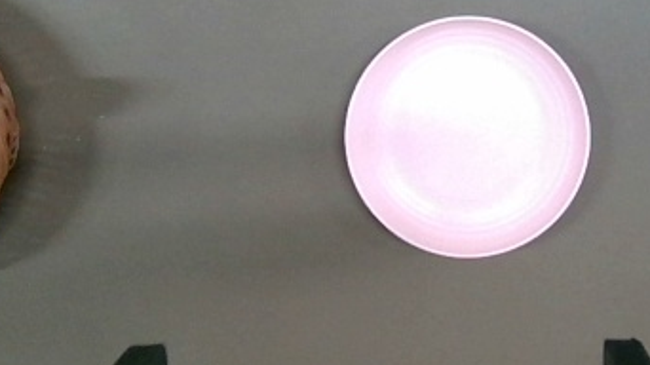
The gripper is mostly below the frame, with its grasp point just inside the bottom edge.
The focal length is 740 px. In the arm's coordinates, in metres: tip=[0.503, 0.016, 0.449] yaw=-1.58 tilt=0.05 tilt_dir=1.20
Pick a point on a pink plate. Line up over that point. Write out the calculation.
Pink plate: pixel (468, 135)
Where the gripper would land: (445, 108)
Gap right in the picture ~ 0.018 m
Gap up in the picture ~ -0.023 m
Picture right, in the arm's axes = (cos(yaw), sin(yaw)) = (cos(-1.58), sin(-1.58)) = (-0.009, -1.000)
Picture up, in the arm's axes = (-sin(yaw), cos(yaw)) = (1.000, -0.009)
Move = gap right * picture right + gap up * picture up = 0.018 * (-0.009, -1.000) + (-0.023) * (1.000, -0.009) = (-0.023, -0.018) m
Goal = tip + move = (0.503, 0.016) + (-0.023, -0.018) = (0.480, -0.002) m
Length of the move = sqrt((-0.023)**2 + (-0.018)**2) = 0.029 m
Lined up before moving (within 0.02 m)? 0.029 >= 0.02, so no
